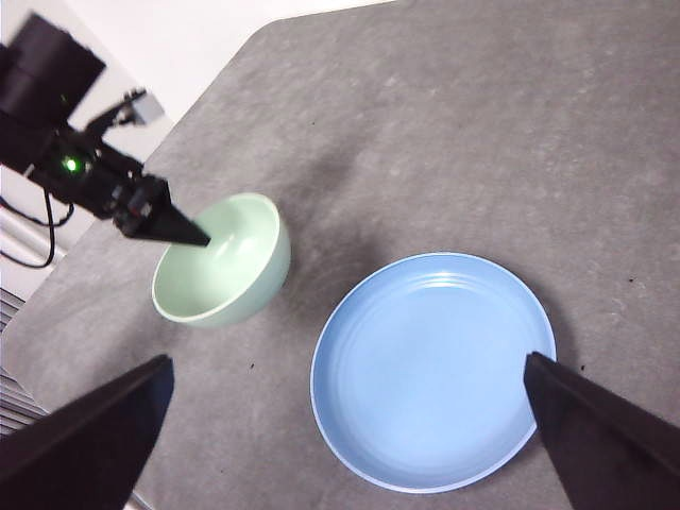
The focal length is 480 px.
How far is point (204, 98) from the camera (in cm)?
90.7
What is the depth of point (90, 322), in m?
0.65
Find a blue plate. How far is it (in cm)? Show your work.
Pixel: (421, 404)
Opposite edges: (396, 490), (463, 255)
Size in pixels = sqrt((463 - 396)**2 + (490 - 255)**2) = 244 px
Actual size ~ 19.7 cm
Depth = focal length * actual size / size in pixels = 480 * 19.7 / 244 = 38.8 cm
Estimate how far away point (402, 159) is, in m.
0.57
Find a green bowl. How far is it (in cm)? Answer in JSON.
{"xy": [214, 286], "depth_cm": 48.3}
